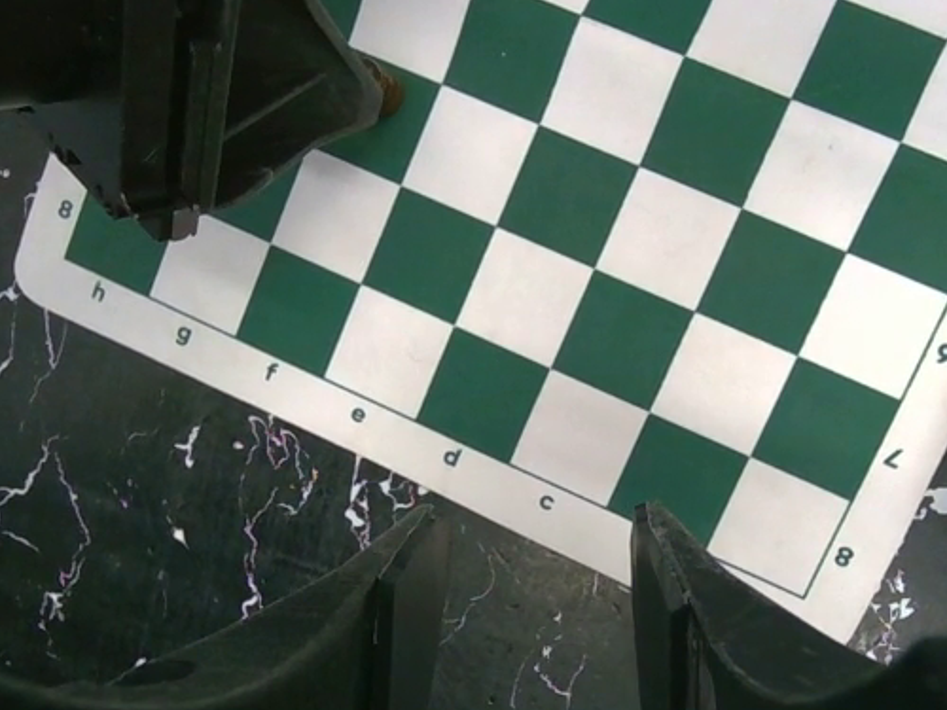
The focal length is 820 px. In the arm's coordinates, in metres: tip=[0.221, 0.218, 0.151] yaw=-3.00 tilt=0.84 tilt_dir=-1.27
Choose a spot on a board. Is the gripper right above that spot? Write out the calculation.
Board: pixel (639, 283)
Where the gripper would land: (616, 460)
Error right in the picture ≈ 0.008 m
Error up in the picture ≈ 0.059 m
Picture right, in the arm's axes = (cos(yaw), sin(yaw)) = (cos(-3.00), sin(-3.00)) = (-0.990, -0.141)
Picture up, in the arm's axes = (-sin(yaw), cos(yaw)) = (0.141, -0.990)
Move = error right * picture right + error up * picture up = 0.008 * (-0.990, -0.141) + 0.059 * (0.141, -0.990) = (0.000, -0.060) m
New position = tip + move = (0.221, 0.218) + (0.000, -0.060) = (0.221, 0.158) m
Length of the move = sqrt(0.000^2 + (-0.060)^2) = 0.060 m
Lined up (within 0.02 m)? 0.060 >= 0.02, so no
